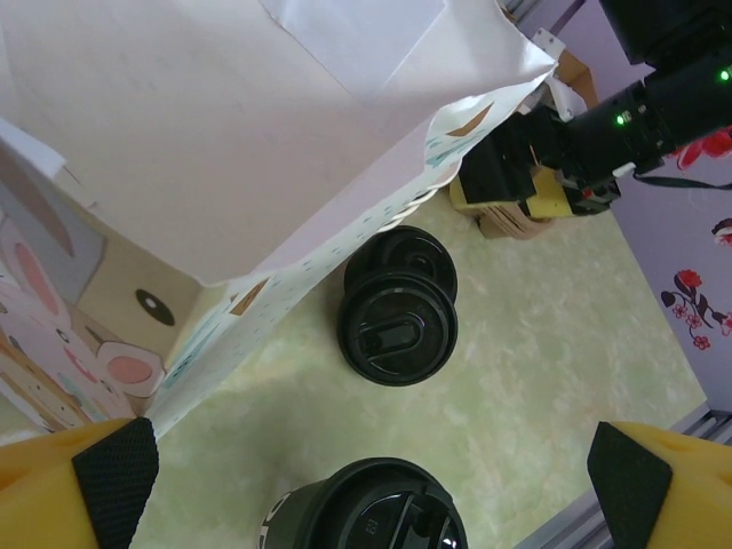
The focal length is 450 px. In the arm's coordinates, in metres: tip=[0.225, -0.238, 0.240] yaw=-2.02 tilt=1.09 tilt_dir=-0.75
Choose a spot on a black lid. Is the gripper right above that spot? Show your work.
Black lid: at (397, 320)
Where the gripper would land: (187, 477)
Offset right in the image ≈ 0.112 m
Offset up in the image ≈ 0.104 m
Image right, in the arm's axes = (cos(yaw), sin(yaw)) = (cos(-2.02), sin(-2.02)) = (-0.434, -0.901)
Image up, in the arm's axes = (-sin(yaw), cos(yaw)) = (0.901, -0.434)
Move = offset right × image right + offset up × image up = 0.112 × (-0.434, -0.901) + 0.104 × (0.901, -0.434) = (0.045, -0.146) m
Goal = tip + move = (0.225, -0.238) + (0.045, -0.146) = (0.270, -0.384) m
Length of the move = √(0.045² + (-0.146)²) = 0.153 m
Lined up (within 0.02 m)? 0.153 ≥ 0.02, so no
